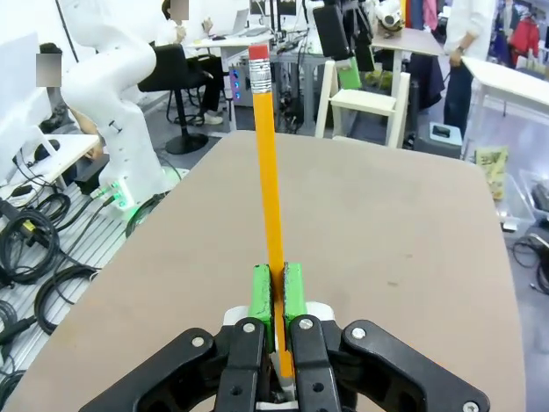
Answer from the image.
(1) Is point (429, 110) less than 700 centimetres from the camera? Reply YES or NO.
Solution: YES
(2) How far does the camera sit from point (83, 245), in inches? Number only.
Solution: 25.9
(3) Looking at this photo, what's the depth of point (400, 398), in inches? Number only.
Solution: 3.0
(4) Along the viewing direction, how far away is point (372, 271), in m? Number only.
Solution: 0.398
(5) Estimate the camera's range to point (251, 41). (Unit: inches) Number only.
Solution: 80.0
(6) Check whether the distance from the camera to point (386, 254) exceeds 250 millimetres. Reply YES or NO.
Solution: YES
